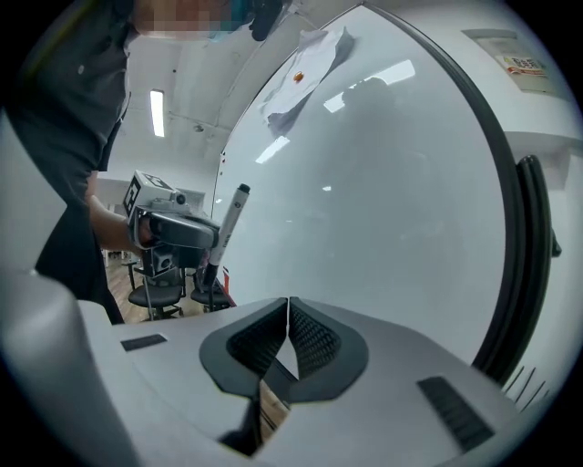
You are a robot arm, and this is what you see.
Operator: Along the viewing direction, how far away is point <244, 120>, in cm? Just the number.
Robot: 53.1
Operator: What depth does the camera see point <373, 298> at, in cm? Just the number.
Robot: 11.8
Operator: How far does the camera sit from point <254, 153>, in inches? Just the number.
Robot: 14.7
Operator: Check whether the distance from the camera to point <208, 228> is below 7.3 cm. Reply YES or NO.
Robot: NO.
